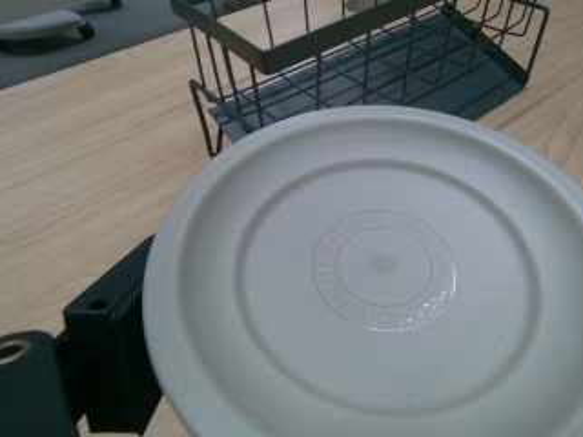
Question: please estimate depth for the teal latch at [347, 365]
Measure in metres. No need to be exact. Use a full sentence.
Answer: I don't see any teal latch in this image.

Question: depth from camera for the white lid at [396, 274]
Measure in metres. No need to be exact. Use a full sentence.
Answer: The depth of the white lid at [396, 274] is 0.07 m.

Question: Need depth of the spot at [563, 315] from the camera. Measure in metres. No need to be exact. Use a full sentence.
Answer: The image puts the spot at [563, 315] at a depth of 0.06 m.

